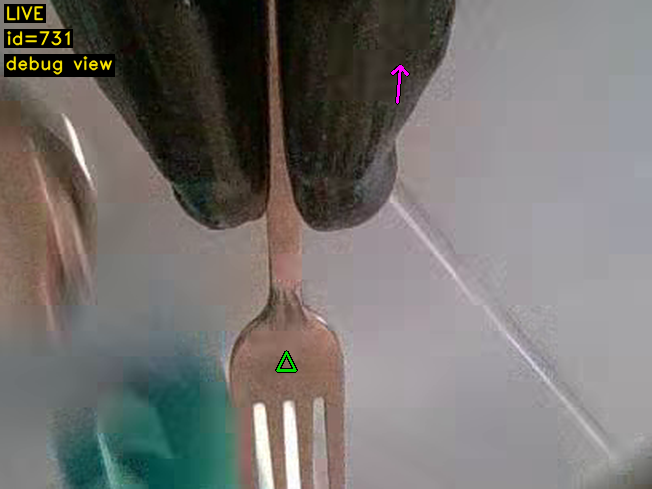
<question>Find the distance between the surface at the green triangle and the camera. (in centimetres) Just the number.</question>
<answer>12.6</answer>
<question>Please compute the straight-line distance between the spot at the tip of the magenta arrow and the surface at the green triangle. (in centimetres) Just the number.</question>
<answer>7.5</answer>
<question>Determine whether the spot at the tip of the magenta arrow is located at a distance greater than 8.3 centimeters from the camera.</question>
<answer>No</answer>
